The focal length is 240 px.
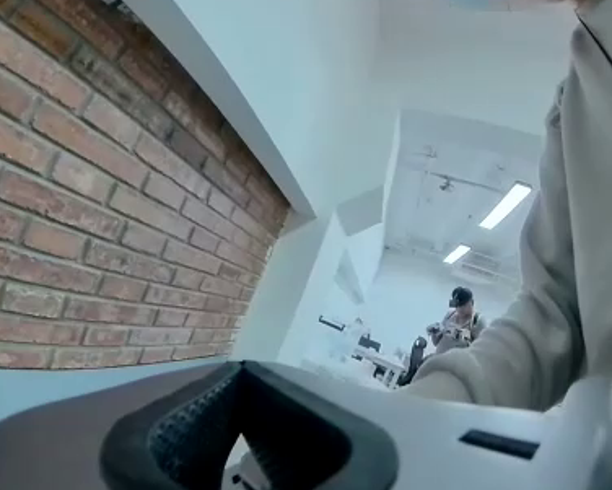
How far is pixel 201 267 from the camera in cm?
67.5

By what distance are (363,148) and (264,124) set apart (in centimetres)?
68.5

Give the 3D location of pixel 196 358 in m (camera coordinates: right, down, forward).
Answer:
(-0.381, 0.420, 0.772)

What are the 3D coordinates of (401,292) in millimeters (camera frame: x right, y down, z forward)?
(2297, 1112, 5880)

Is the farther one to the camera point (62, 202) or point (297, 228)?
point (297, 228)

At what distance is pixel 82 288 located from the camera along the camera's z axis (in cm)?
34.6

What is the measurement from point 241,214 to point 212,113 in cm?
34.3

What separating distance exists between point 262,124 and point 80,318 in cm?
59.3

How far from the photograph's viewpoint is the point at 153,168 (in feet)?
1.450

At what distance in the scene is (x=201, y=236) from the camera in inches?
25.21

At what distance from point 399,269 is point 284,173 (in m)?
5.844

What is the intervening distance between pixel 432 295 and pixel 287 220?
571.7cm

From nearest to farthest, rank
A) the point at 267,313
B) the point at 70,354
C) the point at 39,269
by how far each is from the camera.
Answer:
1. the point at 39,269
2. the point at 70,354
3. the point at 267,313

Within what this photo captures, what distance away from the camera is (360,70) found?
116.9cm

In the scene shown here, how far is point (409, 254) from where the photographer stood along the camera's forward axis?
19.936 feet

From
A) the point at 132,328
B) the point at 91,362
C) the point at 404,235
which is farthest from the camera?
the point at 404,235

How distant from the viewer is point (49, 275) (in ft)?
0.918

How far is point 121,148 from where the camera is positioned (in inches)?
14.16

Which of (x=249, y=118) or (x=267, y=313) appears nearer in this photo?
(x=249, y=118)

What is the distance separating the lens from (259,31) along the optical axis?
0.428m

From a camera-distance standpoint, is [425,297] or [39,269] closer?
[39,269]

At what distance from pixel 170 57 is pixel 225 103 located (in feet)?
0.519

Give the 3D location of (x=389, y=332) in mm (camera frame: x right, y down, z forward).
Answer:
(2007, 2027, 5645)
